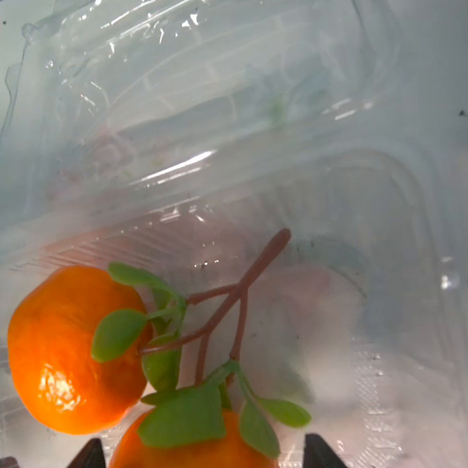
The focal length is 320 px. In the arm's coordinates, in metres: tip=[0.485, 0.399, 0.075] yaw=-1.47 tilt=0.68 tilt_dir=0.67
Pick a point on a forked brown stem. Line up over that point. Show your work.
Forked brown stem: at (249, 278)
Going straight down, the gripper lands at: (197, 449)
Error right in the image ≈ 0.003 m
Error up in the image ≈ 0.051 m
Image right, in the arm's axes = (cos(yaw), sin(yaw)) = (cos(-1.47), sin(-1.47)) = (0.101, -0.995)
Image up, in the arm's axes = (-sin(yaw), cos(yaw)) = (0.995, 0.101)
Move = error right * image right + error up * image up = 0.003 * (0.101, -0.995) + 0.051 * (0.995, 0.101) = (0.051, 0.002) m
Target = tip + move = (0.485, 0.399) + (0.051, 0.002) = (0.536, 0.401) m
Distance to move = sqrt(0.051^2 + 0.002^2) = 0.051 m
Lined up before the move (within 0.02 m)? 0.051 >= 0.02, so no
